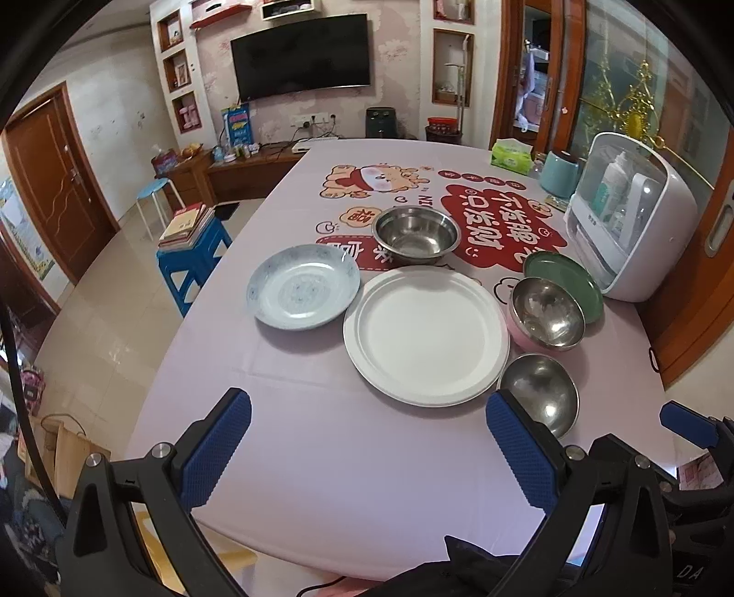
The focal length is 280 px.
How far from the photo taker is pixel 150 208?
2410 mm

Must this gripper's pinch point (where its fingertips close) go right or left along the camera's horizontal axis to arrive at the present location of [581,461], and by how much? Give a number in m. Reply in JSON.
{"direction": "right", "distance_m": 0.064}

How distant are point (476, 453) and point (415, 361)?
5.60 inches

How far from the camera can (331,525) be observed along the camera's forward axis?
236mm

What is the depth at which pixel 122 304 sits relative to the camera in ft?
4.995

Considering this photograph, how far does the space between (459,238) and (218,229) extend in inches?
45.16

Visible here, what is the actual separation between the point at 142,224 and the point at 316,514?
327.0cm

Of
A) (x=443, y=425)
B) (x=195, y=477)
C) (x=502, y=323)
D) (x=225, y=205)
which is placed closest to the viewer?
(x=195, y=477)

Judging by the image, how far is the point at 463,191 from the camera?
2.105 feet

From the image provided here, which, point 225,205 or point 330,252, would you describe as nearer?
point 330,252

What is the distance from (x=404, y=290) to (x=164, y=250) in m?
1.100

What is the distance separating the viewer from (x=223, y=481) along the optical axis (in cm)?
26.2

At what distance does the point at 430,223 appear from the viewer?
50.2cm

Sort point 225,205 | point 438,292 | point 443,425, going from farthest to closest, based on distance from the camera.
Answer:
point 225,205, point 438,292, point 443,425

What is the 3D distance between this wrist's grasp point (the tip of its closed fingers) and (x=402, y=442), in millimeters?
204

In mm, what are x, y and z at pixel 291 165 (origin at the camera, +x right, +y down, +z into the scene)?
(-556, -1104, 1878)

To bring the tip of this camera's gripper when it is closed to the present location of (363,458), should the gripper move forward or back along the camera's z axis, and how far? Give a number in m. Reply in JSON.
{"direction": "forward", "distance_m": 0.154}

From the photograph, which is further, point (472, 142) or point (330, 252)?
point (472, 142)

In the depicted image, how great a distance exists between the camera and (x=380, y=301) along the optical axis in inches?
16.62

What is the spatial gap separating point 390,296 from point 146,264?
2.308 metres

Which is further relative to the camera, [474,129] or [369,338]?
[474,129]

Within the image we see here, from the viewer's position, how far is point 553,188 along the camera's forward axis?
650mm

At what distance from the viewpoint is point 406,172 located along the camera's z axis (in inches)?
28.07

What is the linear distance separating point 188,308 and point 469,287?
1357 mm

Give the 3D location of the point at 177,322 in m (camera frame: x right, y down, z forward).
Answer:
(-1.093, 0.062, 1.387)

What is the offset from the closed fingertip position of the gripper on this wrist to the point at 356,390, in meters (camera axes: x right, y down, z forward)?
(-0.010, 0.062, 0.209)

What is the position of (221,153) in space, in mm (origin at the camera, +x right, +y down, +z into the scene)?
(-1242, -1370, 1935)
